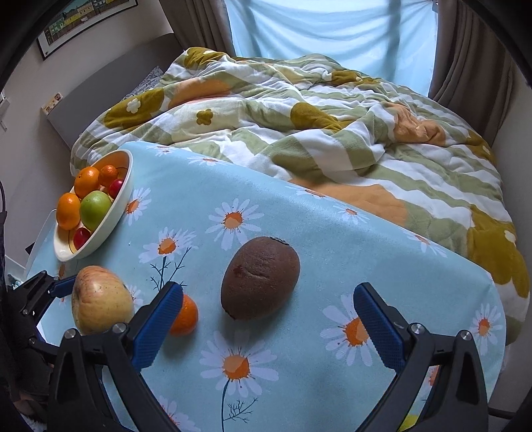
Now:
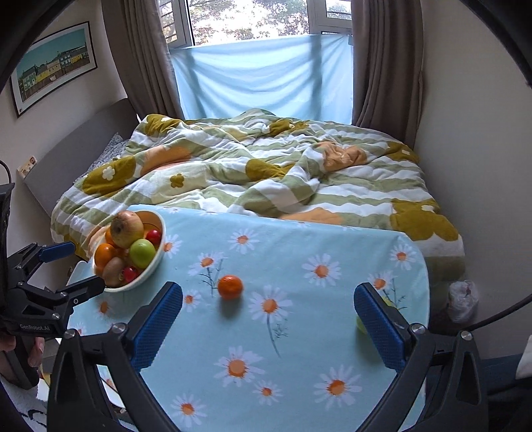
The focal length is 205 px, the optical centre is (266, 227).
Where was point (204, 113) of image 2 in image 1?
[260, 53]
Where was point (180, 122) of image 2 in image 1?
[224, 55]
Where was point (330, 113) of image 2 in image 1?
[405, 79]
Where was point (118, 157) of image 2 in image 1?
[150, 89]
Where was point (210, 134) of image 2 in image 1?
[257, 70]
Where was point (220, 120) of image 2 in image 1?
[276, 61]
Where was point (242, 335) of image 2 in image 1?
[181, 390]
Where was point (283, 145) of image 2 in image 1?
[345, 97]
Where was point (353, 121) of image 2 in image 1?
[431, 95]
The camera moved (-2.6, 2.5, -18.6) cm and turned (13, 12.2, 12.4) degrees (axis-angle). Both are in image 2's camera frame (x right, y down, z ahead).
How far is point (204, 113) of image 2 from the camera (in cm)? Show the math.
In image 1: (260, 53)
Lens distortion: too large to triangulate
Depth by eye ≈ 143.7 cm
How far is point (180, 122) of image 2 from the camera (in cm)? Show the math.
In image 1: (224, 55)
Lens distortion: too large to triangulate
Depth by eye ≈ 94.7 cm
